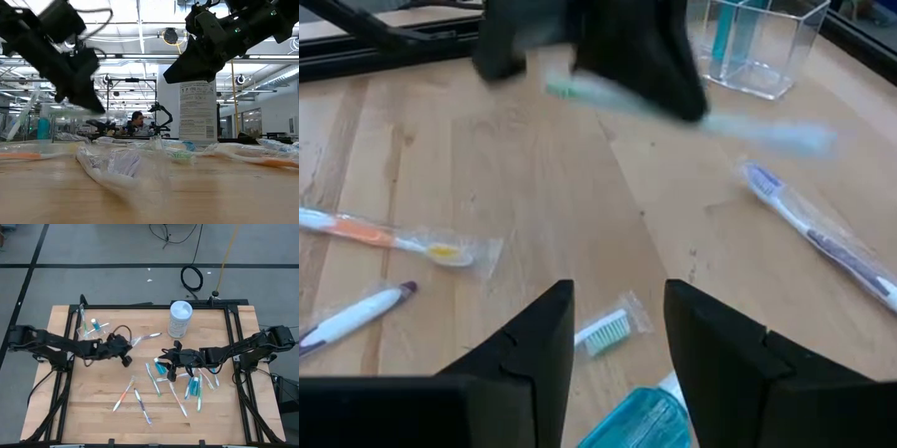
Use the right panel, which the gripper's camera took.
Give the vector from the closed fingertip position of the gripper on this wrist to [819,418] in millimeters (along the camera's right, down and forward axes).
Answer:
(21, 4, -61)

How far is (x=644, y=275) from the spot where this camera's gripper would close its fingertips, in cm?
16.2

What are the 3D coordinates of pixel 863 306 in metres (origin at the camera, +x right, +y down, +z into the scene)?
(0.162, 0.051, 0.251)

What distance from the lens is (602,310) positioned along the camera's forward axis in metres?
0.252

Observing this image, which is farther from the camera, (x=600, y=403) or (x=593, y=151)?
(x=593, y=151)

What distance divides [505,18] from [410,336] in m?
0.188

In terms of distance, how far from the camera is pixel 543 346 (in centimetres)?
6.7

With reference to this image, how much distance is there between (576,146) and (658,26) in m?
0.155

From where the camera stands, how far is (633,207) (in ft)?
1.020

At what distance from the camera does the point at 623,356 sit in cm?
23.2

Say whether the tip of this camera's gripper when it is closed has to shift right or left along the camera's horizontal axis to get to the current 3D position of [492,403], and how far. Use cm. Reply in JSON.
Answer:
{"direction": "left", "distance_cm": 1.6}

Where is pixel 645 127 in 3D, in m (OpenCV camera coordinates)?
(0.044, -0.090, 0.378)

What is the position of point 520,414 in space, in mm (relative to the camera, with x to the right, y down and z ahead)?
(-10, 24, 50)

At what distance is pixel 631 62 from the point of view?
22.0 cm

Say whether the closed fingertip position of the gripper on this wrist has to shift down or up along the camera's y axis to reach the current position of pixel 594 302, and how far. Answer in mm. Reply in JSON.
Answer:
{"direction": "down", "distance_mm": 31}

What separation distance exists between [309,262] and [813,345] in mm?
337

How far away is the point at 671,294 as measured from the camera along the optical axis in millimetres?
100

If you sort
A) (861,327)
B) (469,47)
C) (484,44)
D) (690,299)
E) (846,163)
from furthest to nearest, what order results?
1. (469,47)
2. (846,163)
3. (861,327)
4. (484,44)
5. (690,299)

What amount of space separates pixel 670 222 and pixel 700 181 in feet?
0.174

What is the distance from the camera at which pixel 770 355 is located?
66 millimetres

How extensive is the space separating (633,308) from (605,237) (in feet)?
0.193

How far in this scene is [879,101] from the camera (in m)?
0.400

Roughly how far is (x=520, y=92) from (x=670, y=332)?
38.0 cm

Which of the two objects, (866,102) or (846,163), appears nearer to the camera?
(846,163)

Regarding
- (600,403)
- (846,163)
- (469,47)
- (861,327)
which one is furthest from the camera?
(469,47)

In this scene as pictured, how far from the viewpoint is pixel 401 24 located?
21.25 inches
